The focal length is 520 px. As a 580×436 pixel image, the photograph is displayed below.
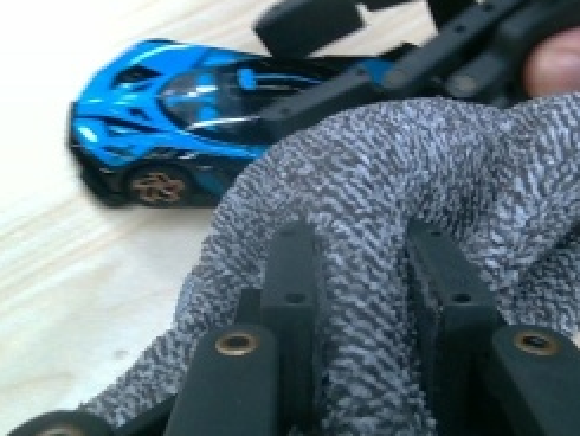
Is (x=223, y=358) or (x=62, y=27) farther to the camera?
(x=62, y=27)

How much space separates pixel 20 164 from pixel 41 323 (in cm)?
6.5

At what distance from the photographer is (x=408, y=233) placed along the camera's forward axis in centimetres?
9.7

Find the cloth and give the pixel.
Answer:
(422, 183)

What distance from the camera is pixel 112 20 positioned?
0.250m

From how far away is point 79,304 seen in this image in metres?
0.163

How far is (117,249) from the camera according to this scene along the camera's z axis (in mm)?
178

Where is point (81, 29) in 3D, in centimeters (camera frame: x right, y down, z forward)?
(-9.6, -8.7, 24.2)

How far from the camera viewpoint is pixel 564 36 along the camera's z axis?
136 mm

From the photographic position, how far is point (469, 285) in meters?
0.078

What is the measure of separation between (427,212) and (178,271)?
98 millimetres

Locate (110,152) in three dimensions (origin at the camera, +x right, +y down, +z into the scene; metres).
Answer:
(-0.061, -0.022, 0.176)

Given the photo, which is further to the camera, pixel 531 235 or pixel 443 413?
pixel 531 235

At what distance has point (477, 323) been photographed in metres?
0.073

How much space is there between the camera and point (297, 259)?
0.282ft

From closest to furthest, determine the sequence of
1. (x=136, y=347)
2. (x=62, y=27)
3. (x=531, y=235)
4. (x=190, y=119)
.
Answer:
1. (x=531, y=235)
2. (x=136, y=347)
3. (x=190, y=119)
4. (x=62, y=27)

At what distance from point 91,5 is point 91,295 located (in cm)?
15.7
